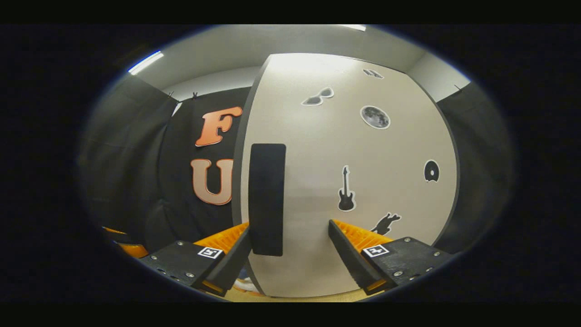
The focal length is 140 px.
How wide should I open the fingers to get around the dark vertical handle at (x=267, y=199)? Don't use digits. Three centimetres
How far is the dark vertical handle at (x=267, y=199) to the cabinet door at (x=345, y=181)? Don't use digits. Nine centimetres
